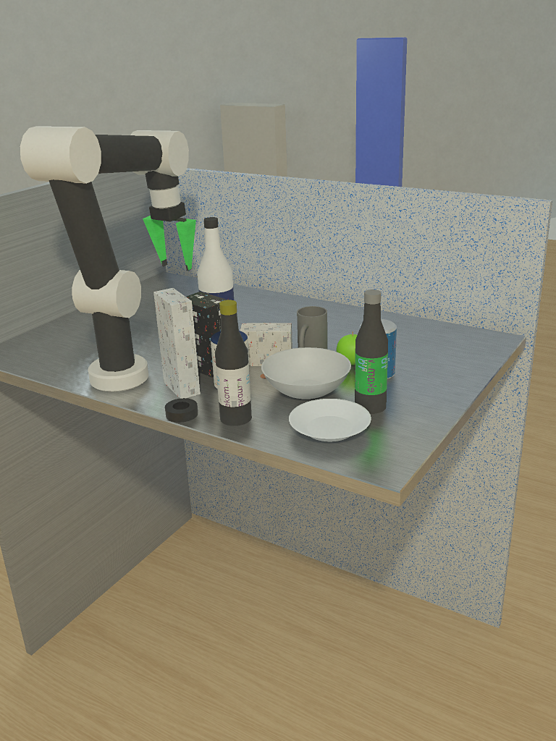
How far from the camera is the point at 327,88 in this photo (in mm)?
4959

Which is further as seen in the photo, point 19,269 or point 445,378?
point 19,269

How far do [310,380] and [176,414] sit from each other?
0.980 ft

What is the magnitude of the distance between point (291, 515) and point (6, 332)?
107.2 cm

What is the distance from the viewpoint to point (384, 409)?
4.651 ft

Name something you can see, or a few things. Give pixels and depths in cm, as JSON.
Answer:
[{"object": "mug", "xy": [312, 327], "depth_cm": 158.2}]

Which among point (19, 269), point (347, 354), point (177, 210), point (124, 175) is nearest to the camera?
point (347, 354)

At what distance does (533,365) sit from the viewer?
3648mm

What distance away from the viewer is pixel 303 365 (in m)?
1.559

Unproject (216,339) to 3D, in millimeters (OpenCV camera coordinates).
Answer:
(-122, -62, 1479)

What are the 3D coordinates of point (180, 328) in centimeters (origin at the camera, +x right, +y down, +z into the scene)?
(-18.6, -8.1, 142.9)

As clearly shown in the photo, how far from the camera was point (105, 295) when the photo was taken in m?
1.448

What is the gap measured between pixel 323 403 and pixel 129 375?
40.6 cm

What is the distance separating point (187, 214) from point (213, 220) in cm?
61.2

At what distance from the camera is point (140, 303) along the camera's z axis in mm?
1997

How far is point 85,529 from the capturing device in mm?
2176

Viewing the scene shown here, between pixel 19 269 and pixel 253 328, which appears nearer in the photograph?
pixel 253 328

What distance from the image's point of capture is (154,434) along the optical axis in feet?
7.752
